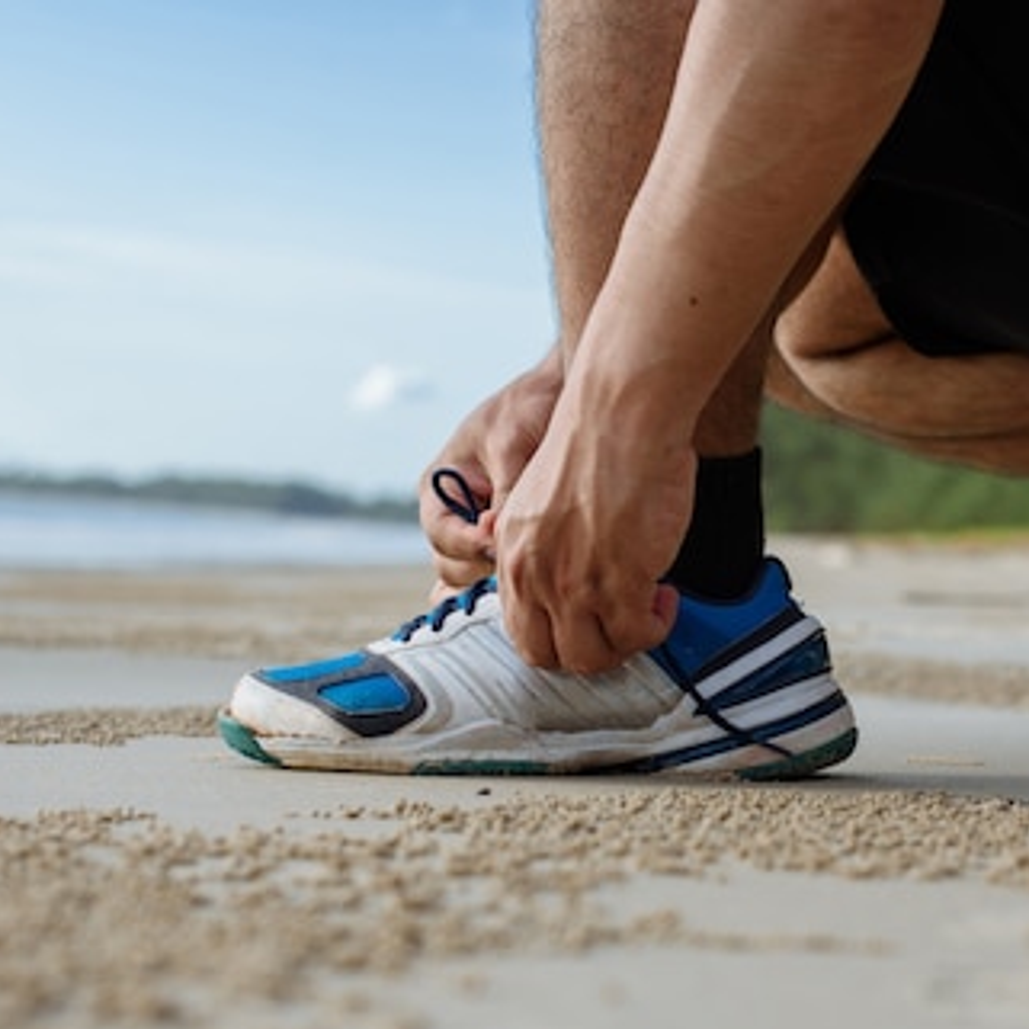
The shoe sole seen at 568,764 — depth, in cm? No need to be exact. 140cm.
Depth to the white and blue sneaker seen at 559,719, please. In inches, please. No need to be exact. 55in.
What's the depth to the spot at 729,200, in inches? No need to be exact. 49in.
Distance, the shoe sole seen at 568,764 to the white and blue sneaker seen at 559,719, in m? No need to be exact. 0.02m.
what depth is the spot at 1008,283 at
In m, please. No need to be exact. 1.54m.
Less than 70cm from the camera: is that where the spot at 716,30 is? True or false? False.
